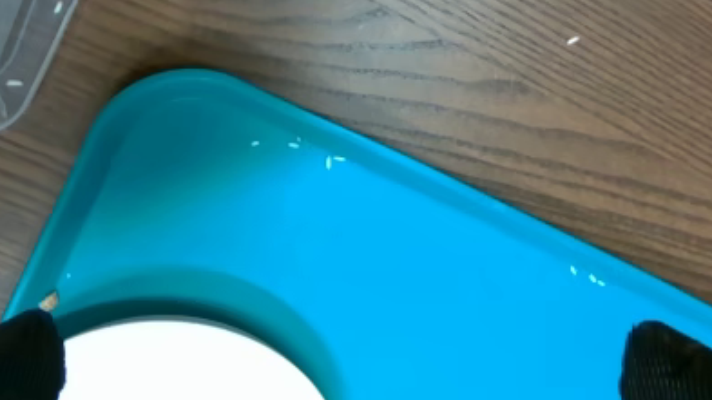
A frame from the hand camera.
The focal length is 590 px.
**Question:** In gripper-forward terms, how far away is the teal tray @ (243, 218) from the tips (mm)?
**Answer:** It's 169mm.

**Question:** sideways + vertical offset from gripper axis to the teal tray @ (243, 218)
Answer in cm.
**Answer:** Go 4.9cm to the left and 9.0cm down.

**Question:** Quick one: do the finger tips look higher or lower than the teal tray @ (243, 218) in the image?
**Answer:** The finger tips are lower in the image.

